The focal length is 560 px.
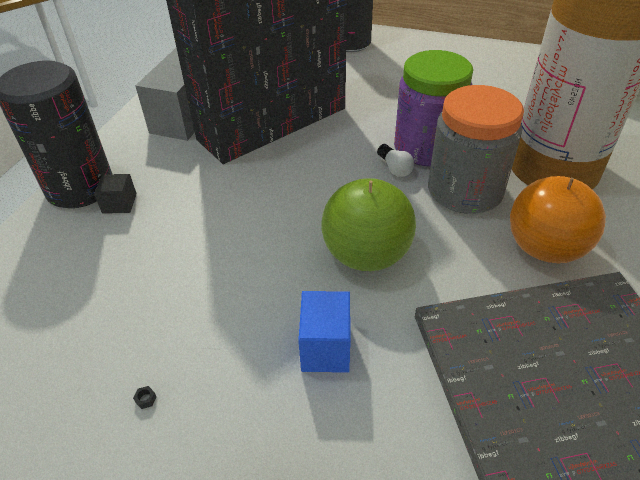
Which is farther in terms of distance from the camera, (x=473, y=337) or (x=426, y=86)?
(x=426, y=86)

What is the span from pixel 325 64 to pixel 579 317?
0.351 meters

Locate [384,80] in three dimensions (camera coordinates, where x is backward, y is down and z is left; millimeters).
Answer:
(-688, -197, -80)

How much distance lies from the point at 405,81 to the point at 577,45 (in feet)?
0.487

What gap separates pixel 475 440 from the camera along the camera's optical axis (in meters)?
0.353

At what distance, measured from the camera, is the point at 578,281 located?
442 mm

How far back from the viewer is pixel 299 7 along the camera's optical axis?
0.525 m

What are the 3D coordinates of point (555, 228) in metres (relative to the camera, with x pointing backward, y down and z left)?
(-0.429, -0.009, -0.182)

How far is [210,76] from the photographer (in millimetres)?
506

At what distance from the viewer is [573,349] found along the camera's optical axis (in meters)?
0.398

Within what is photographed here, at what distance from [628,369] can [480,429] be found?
11.9cm

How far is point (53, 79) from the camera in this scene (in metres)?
0.464

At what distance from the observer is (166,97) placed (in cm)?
57.4

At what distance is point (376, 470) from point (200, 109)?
37.6 cm

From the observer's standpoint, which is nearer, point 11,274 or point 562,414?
point 562,414

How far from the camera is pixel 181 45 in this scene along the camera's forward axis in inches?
20.42

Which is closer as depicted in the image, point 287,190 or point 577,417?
point 577,417
